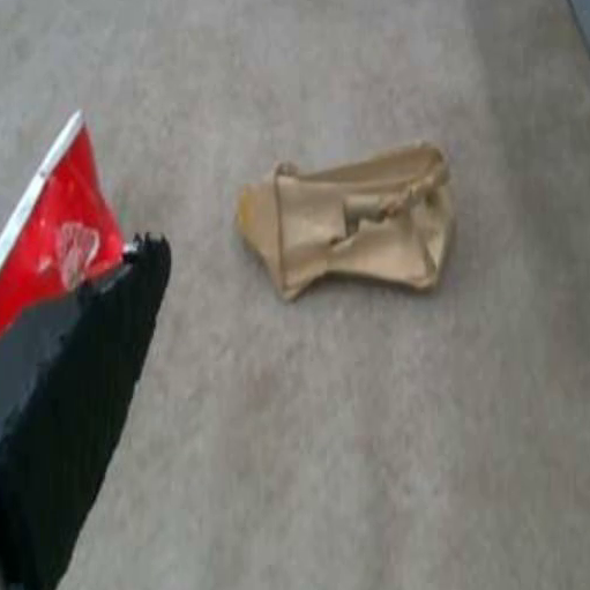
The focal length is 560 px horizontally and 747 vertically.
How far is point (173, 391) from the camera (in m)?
0.41
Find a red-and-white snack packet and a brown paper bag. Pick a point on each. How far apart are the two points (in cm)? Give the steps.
Red-and-white snack packet: pixel (60, 240), depth ~ 42.4 cm
Brown paper bag: pixel (375, 217), depth ~ 43.8 cm
Difference across the image ~ 23.9 cm
Depth difference = 43.8 - 42.4 = 1.4 cm
Straight-line distance = sqrt(difference across the image**2 + depth difference**2) = sqrt(23.9**2 + 1.4**2) = 23.9 cm
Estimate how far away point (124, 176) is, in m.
0.55
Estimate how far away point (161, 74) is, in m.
0.64
